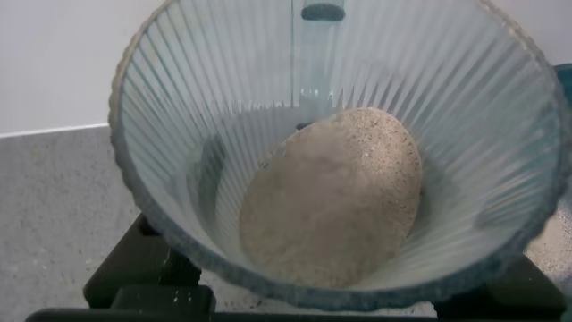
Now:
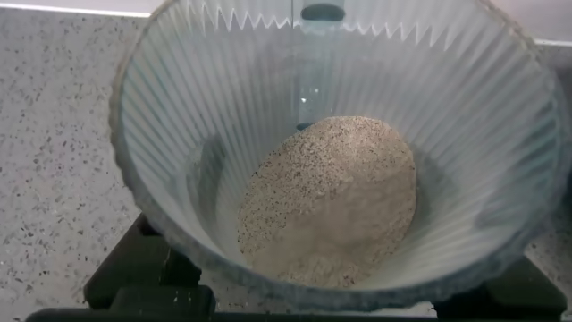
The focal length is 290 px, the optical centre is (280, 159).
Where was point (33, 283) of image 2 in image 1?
hidden
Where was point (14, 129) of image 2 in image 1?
[100, 207]
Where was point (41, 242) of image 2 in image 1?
hidden
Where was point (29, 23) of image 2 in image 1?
[95, 137]
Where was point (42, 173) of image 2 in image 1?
[122, 232]
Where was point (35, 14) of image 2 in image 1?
[98, 130]
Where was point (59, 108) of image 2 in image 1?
[124, 190]
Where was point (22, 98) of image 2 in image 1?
[101, 187]
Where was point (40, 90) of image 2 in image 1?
[110, 180]
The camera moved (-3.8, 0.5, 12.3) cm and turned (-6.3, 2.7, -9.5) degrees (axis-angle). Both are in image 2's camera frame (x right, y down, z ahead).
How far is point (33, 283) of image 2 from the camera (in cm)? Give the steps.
Match in image 1: hidden, so can't triangulate
Depth ≈ 16.4 cm
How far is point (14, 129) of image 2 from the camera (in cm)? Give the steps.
Match in image 1: (100, 207)
Lens distortion: small
Corrected for the turn = (100, 207) rotated by (6.3, -2.7, 9.5) degrees = (79, 144)
Parallax in x = 79 - 14 = 65 px
Pixels from centre = 79 - 280 = -201 px
Depth = (focal length × move right - pixels from centre × move ahead) / parallax = (290 × (-3.8) - (-201) × 12.3) / 65 = (-1102 - (-2472.3)) / 65 = 1370.3 / 65 = 21.1 cm
